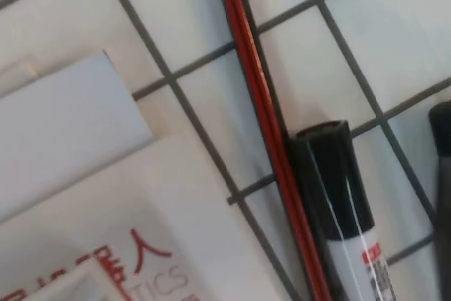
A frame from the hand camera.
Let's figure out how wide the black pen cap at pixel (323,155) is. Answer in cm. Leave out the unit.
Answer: 1.7
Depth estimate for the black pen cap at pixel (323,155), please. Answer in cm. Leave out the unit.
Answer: 16.2
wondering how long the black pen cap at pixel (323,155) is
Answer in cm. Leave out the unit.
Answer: 3.2
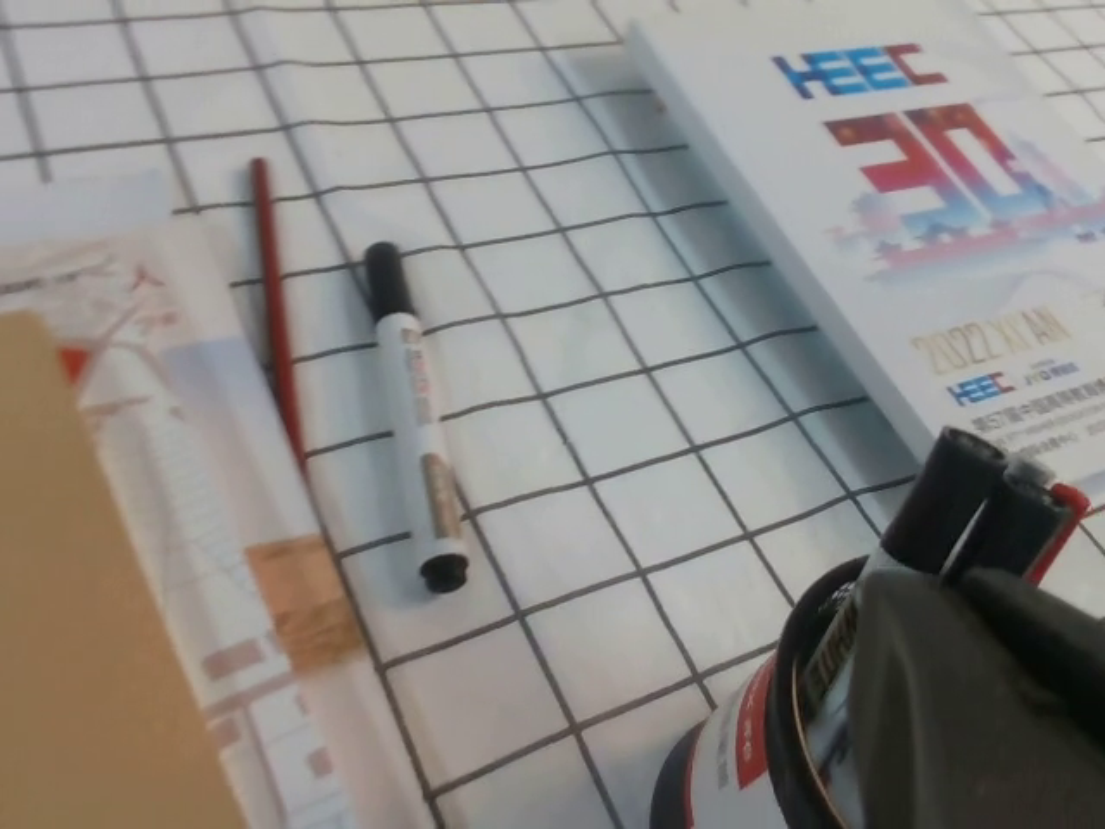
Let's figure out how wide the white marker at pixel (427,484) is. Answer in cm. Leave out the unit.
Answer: 1.5
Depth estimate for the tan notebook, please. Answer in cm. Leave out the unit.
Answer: 24.9
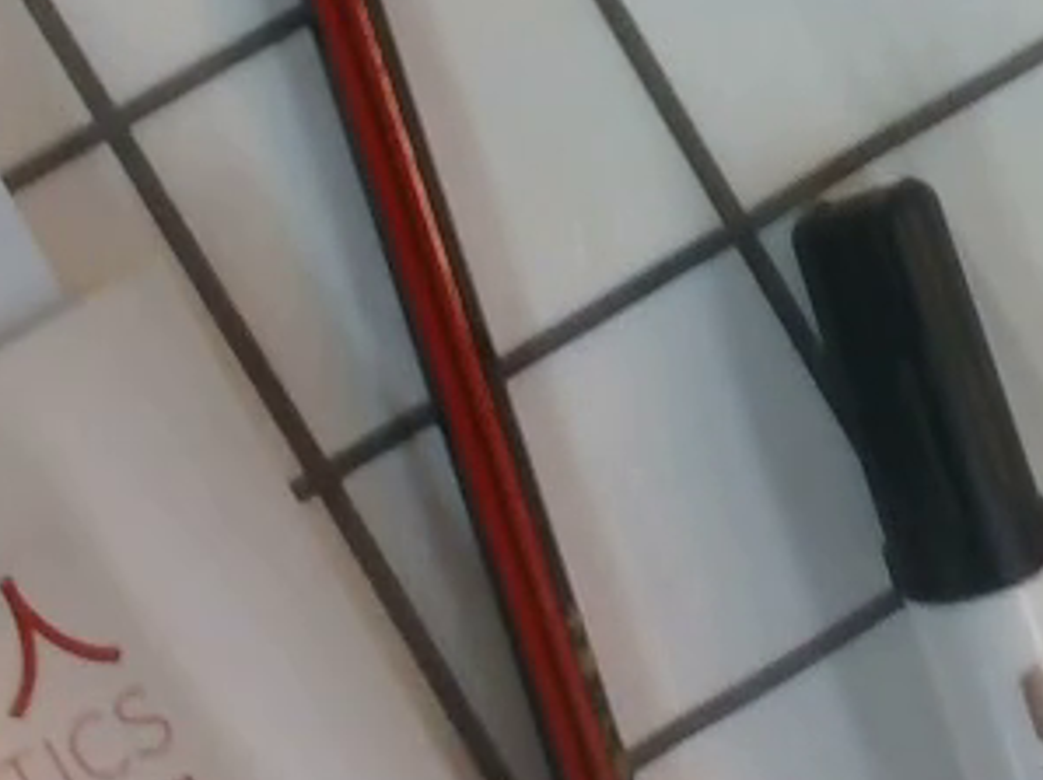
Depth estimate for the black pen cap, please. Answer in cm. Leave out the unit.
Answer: 19.8
